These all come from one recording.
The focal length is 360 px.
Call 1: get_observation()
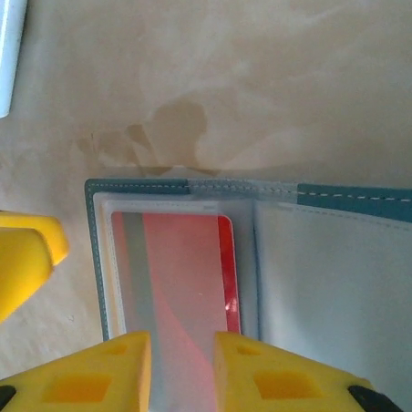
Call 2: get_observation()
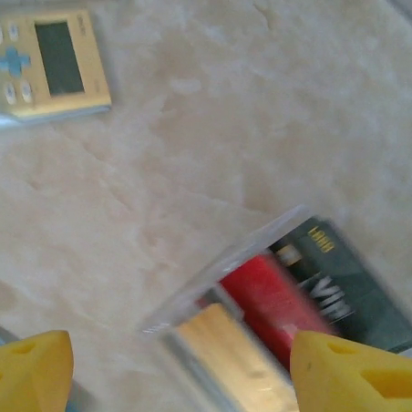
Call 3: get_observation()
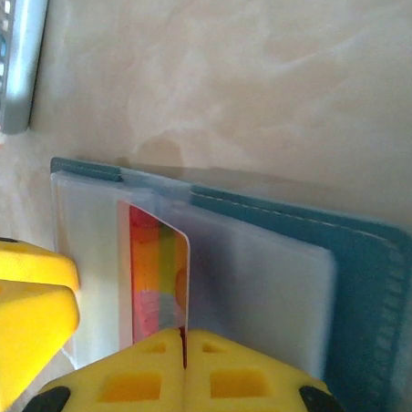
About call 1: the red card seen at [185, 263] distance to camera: 4.8 inches.
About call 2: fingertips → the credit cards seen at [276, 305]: 4.6 inches.
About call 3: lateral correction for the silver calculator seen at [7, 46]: Left 3.4 inches.
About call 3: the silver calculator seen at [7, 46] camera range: 7.0 inches.
